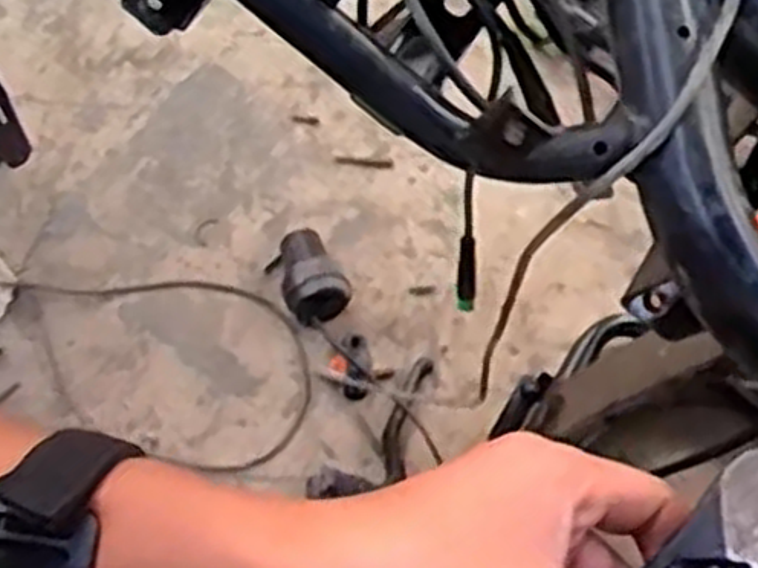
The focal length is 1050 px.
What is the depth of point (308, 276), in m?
0.816
